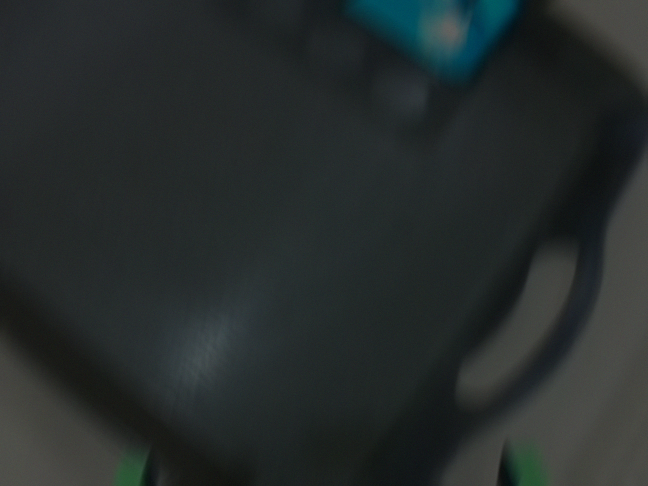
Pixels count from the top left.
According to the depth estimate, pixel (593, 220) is 27 centimeters from the camera.
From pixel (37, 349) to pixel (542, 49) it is 28 centimeters.
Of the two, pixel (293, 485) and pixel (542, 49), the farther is pixel (542, 49).
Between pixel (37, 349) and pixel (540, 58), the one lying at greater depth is pixel (540, 58).
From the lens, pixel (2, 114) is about 29 centimeters away.
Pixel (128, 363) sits 27 centimeters from the camera.
